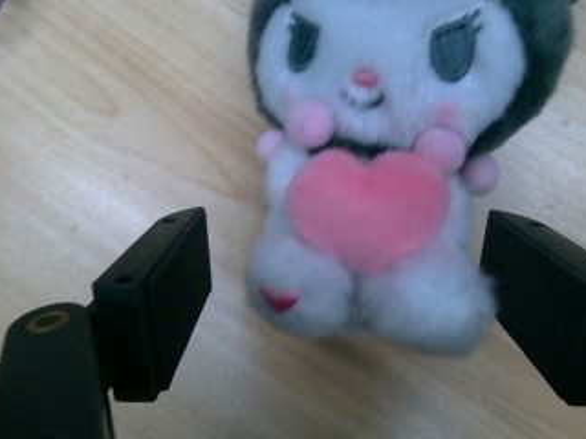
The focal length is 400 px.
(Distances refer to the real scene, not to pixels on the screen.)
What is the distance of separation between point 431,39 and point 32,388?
0.094 meters

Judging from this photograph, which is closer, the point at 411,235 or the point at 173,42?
the point at 411,235

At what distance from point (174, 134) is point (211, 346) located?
6.9cm

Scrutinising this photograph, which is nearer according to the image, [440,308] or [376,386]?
[440,308]

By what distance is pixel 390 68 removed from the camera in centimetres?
8.8

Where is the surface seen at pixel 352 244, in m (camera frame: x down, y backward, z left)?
(0.005, -0.085, -0.013)

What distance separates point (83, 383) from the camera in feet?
0.169

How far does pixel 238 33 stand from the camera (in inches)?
4.98

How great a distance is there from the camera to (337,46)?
8.9 centimetres

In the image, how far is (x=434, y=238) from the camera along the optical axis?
73mm

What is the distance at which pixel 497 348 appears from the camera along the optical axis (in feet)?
0.394

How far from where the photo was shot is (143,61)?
0.129 metres

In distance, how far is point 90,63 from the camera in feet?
0.428

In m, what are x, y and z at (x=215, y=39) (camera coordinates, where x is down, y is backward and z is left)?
(-0.057, -0.127, 0.024)

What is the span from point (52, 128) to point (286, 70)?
0.087 meters

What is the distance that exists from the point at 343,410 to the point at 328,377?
1.1 centimetres

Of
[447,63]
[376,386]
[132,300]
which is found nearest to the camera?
[132,300]
